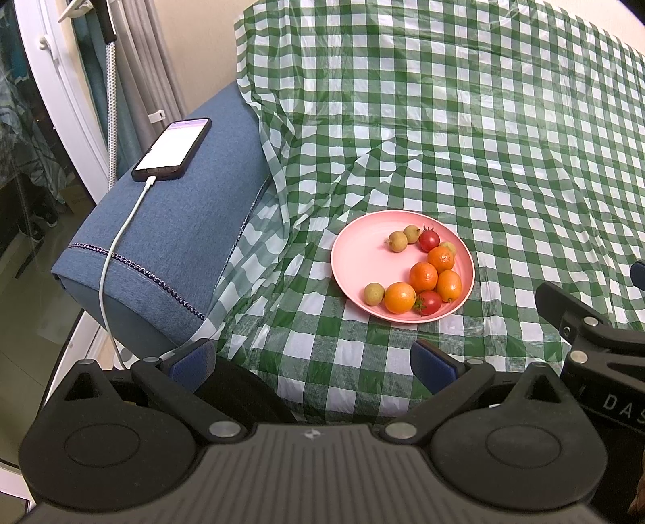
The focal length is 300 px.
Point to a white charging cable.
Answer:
(150, 181)

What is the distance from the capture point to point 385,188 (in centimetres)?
52.4

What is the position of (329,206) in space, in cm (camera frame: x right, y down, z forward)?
(2.5, -10.7, 50.2)

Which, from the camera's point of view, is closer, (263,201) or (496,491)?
(496,491)

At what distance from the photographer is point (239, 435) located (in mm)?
57

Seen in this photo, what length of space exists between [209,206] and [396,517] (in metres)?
0.365

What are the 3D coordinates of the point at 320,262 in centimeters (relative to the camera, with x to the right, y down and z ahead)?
(0.8, -1.0, 42.5)

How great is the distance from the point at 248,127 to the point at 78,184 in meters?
0.928

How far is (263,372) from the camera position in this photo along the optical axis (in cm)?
33.4

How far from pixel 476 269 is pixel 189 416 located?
424 millimetres

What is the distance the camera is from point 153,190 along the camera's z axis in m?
0.317

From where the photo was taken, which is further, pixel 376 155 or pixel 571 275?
pixel 376 155

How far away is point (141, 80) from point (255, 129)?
0.491 metres

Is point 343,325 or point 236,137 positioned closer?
point 343,325

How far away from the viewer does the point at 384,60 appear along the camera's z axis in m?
0.551

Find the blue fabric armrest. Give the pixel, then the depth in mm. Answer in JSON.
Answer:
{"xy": [177, 242], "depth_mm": 300}

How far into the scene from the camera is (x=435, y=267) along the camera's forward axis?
37.3 centimetres

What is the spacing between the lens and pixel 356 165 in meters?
0.552

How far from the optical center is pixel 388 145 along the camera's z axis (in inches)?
23.29
